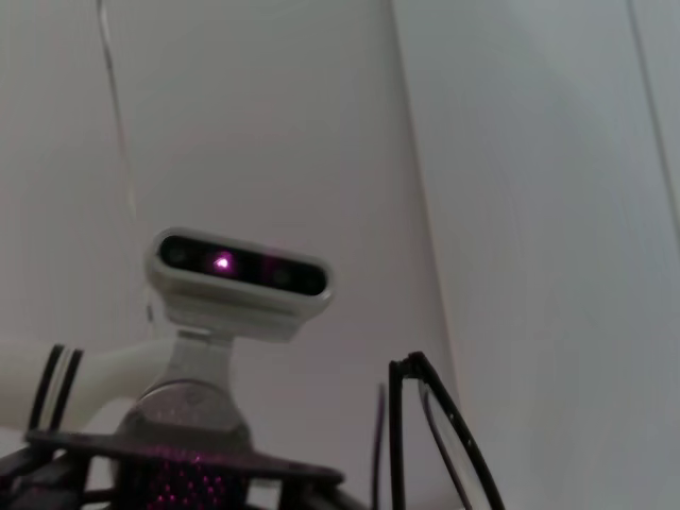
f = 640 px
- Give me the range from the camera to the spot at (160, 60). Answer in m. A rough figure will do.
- Looks like 0.74 metres.
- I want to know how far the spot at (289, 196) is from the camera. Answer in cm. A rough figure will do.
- It's roughly 76 centimetres from the lens.
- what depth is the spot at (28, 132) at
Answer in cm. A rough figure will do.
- The camera is 70 centimetres from the spot at (28, 132).
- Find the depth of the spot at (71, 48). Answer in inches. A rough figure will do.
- Close to 28 inches.
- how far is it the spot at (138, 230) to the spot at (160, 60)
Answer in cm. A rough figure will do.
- Roughly 20 centimetres in a straight line.
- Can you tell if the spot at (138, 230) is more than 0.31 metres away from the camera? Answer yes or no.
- yes
